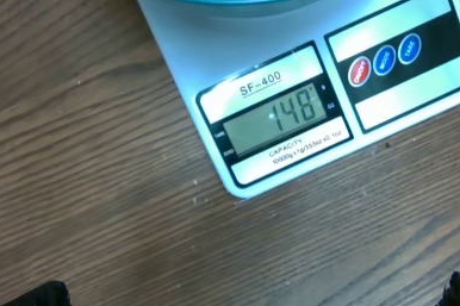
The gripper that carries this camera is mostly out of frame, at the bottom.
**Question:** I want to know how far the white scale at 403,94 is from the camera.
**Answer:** 206 mm

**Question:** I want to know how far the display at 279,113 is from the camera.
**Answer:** 205 mm

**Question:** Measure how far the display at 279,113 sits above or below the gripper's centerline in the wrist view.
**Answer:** up 8 mm

